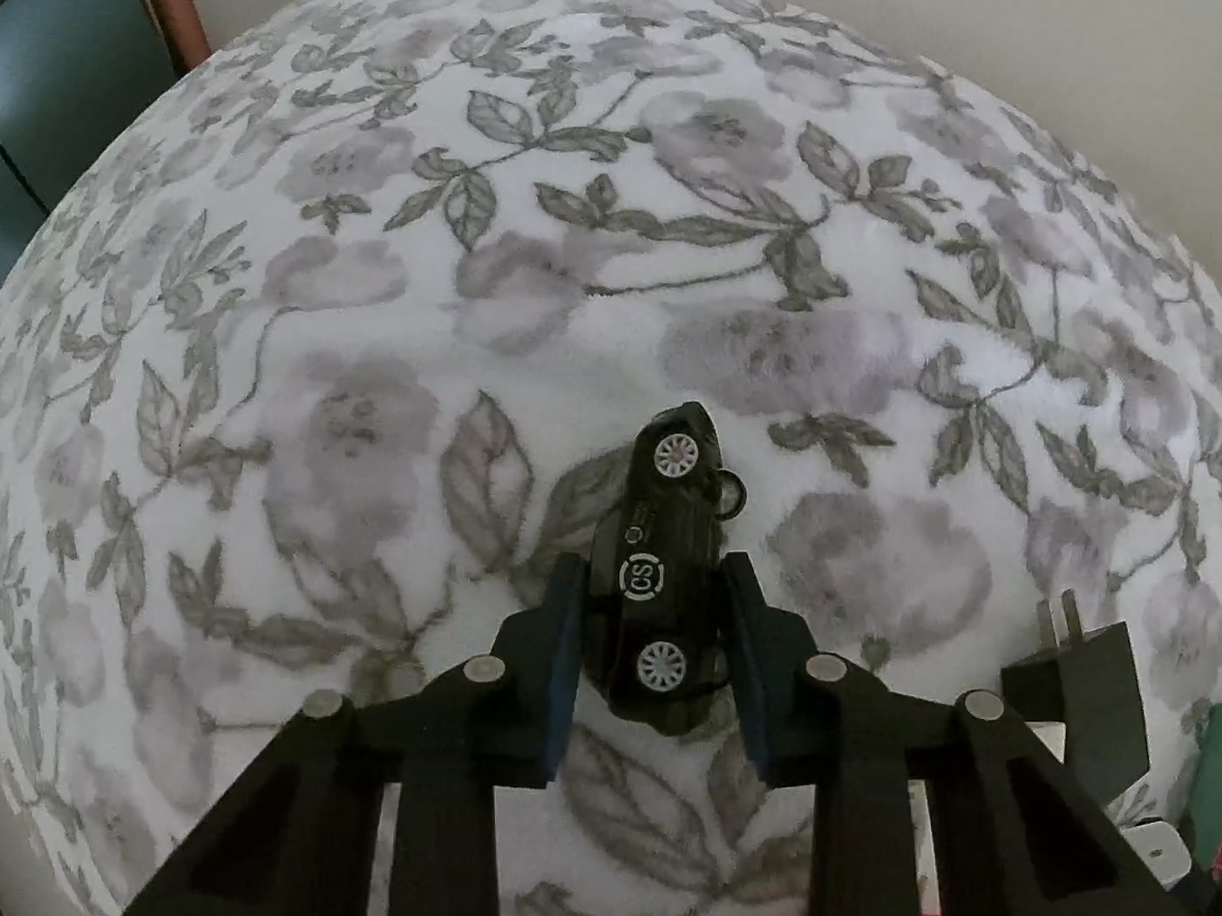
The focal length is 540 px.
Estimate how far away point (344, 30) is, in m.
0.261
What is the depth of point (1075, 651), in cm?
9.8
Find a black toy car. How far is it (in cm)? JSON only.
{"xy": [651, 649], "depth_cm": 9.9}
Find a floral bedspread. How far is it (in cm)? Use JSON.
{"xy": [293, 405], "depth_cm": 14.3}
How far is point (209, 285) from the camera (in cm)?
16.4
